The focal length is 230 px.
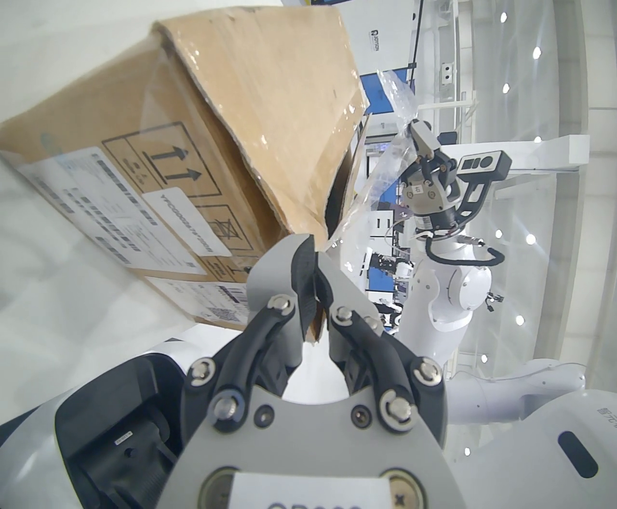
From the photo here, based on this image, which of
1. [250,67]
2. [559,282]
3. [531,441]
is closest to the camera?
[250,67]

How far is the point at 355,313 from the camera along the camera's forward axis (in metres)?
0.09

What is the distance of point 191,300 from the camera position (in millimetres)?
218

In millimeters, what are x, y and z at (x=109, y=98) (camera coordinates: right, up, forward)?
(-78, 59, 81)

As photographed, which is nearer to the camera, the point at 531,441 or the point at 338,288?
the point at 338,288

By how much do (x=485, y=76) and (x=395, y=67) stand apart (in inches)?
140.89

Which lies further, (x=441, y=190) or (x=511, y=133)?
(x=511, y=133)

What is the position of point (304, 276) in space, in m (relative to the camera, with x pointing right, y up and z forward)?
(-0.005, -0.011, 0.109)

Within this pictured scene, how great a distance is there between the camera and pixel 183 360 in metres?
0.60

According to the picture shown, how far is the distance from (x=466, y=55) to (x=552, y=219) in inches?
159.42

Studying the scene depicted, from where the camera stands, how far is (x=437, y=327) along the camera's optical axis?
0.35 metres

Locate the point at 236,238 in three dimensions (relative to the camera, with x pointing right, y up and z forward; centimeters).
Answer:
(-4.3, 0.9, 12.8)

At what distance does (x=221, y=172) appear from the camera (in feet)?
0.32

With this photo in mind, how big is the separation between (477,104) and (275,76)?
7024 mm

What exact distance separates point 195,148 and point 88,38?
0.20m

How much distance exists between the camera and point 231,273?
158 mm

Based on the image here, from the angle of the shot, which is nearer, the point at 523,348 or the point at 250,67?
the point at 250,67

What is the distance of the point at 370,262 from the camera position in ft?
7.59

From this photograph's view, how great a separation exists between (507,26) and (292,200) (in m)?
7.68

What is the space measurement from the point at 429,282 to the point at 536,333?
6611 millimetres

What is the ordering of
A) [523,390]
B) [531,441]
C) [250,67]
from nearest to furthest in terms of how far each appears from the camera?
[250,67]
[531,441]
[523,390]

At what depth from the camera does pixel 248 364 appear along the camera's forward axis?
0.230ft

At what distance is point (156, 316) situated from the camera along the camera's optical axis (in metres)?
0.23
